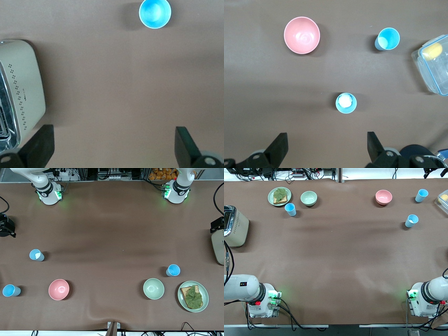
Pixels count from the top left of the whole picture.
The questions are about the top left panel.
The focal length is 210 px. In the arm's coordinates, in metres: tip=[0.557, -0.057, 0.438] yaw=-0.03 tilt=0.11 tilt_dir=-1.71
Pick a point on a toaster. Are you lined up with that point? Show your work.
Toaster: at (23, 89)
Where the gripper would land: (125, 52)
Offset right in the image: about -0.249 m
Offset up in the image: about -0.070 m
Image right, in the arm's axes = (cos(yaw), sin(yaw)) = (cos(-0.03), sin(-0.03)) = (1.000, -0.030)
Image up, in the arm's axes = (-sin(yaw), cos(yaw)) = (0.030, 1.000)
Move = offset right * image right + offset up * image up = -0.249 * (1.000, -0.030) + (-0.070) * (0.030, 1.000) = (-0.251, -0.063) m
Target = tip + move = (0.557, -0.057) + (-0.251, -0.063) = (0.306, -0.120) m
Distance to move = sqrt((-0.251)^2 + (-0.063)^2) = 0.259 m
Lined up (within 0.02 m)? 0.259 >= 0.02, so no
